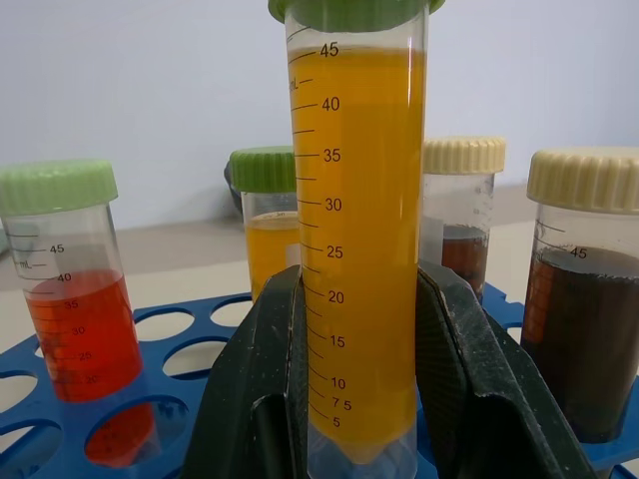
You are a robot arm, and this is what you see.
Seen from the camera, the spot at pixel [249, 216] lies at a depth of 14.4 cm.
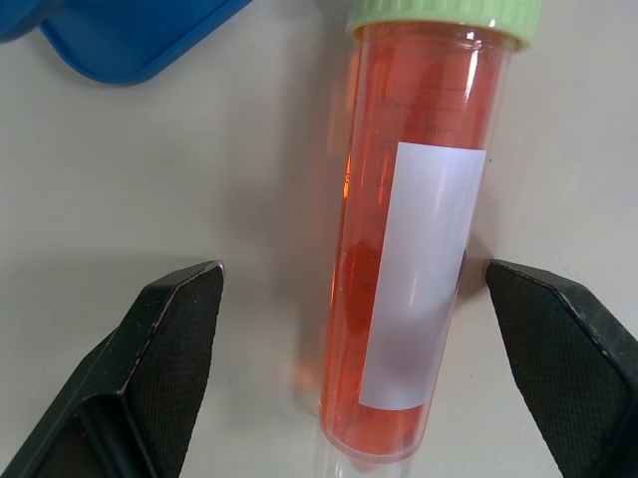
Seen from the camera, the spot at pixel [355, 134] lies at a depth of 8.3 cm.
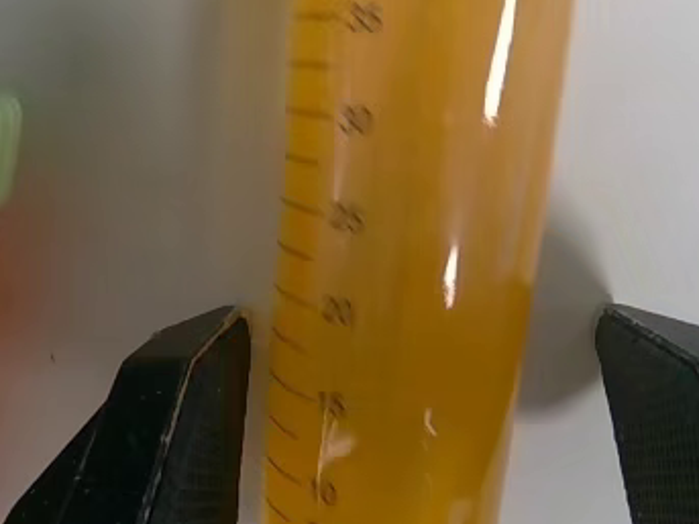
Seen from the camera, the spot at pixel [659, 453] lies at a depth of 8.7 cm.
